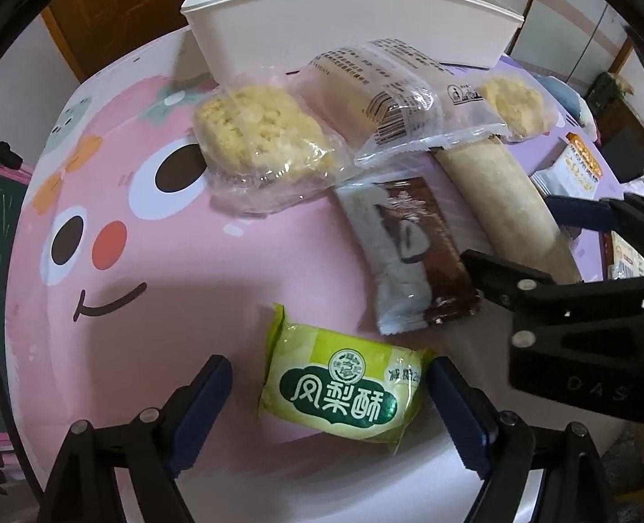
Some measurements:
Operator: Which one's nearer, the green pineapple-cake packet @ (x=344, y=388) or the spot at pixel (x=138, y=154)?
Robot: The green pineapple-cake packet @ (x=344, y=388).
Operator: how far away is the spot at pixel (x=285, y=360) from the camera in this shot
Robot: 3.9 inches.
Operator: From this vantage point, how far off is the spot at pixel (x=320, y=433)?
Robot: 4.0 inches.
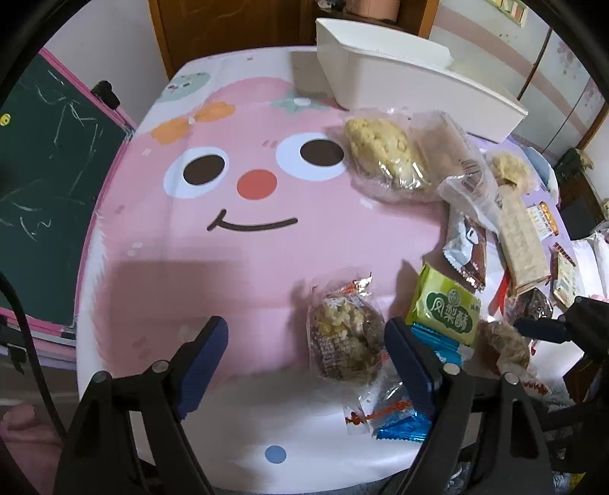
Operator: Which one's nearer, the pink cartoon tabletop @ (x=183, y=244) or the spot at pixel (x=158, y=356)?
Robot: The spot at pixel (x=158, y=356).
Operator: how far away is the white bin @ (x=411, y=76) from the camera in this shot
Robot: 6.9 inches.
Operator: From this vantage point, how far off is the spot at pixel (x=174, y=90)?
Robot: 10.7 inches.
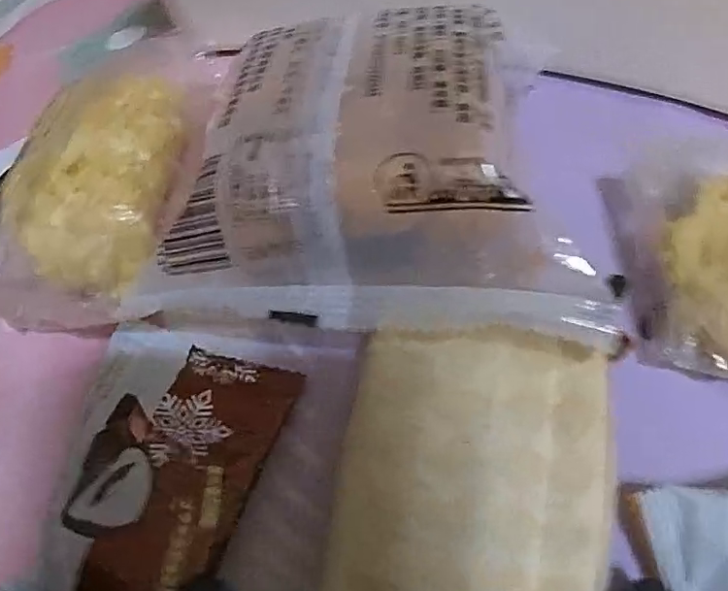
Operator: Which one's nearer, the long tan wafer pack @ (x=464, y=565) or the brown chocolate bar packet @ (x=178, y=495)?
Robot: The long tan wafer pack.
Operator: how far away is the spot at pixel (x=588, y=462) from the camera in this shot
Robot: 4.0 inches.
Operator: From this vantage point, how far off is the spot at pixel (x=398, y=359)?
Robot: 5.0 inches.
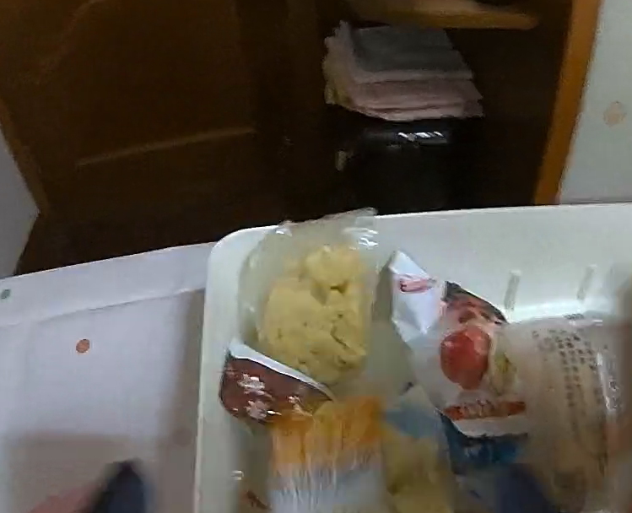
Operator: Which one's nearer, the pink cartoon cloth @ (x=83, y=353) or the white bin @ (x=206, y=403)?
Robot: The white bin.
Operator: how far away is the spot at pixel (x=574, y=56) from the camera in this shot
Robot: 26.3 inches.
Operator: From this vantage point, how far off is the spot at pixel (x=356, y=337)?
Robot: 11.0 inches.
